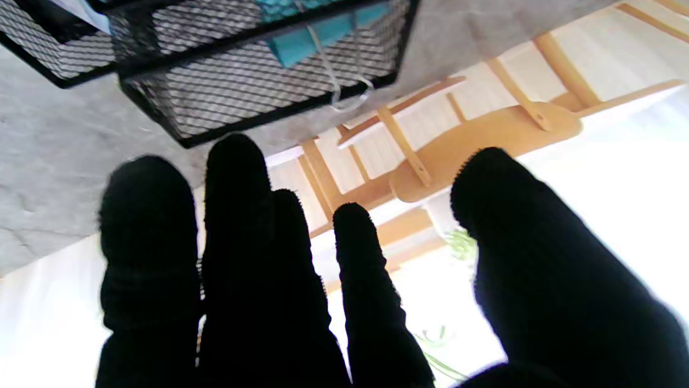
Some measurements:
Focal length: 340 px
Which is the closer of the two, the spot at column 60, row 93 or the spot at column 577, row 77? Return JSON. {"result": "spot at column 60, row 93"}
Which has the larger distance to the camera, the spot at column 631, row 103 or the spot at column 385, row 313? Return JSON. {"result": "spot at column 631, row 103"}
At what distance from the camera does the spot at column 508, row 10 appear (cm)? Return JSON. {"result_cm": 30.5}
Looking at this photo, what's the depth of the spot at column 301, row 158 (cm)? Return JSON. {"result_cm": 40.1}
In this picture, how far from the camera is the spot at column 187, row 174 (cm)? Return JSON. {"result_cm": 36.6}
